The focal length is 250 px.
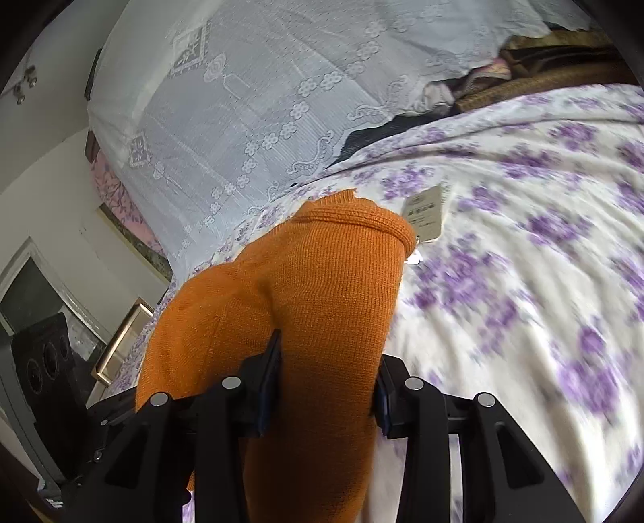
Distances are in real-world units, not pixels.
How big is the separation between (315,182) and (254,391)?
0.468 metres

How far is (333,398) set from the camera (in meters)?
0.086

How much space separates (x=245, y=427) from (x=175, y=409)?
0.087 ft

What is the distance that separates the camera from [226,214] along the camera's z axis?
0.778 meters

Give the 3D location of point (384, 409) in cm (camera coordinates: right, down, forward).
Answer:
(2.0, 4.6, 7.3)

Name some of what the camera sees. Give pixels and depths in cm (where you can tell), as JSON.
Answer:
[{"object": "dark speaker", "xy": [40, 362]}, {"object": "paper tag", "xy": [425, 215], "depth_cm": 22.4}, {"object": "sweater", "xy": [322, 274], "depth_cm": 10.7}]

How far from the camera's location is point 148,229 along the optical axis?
4.129 ft

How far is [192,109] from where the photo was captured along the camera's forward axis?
53.0 cm

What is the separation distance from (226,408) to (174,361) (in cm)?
8.4

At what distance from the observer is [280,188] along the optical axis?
678 millimetres

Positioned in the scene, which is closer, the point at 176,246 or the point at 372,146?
the point at 372,146

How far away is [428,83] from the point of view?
14.22 inches

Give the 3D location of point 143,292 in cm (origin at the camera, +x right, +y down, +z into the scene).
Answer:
(-126.3, 12.3, 138.7)

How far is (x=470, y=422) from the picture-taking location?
2.52 inches

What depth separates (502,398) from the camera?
0.264ft

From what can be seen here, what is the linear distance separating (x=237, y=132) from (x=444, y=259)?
0.641 meters

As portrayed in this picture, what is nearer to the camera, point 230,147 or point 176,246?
point 230,147

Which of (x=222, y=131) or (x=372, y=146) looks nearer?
(x=372, y=146)
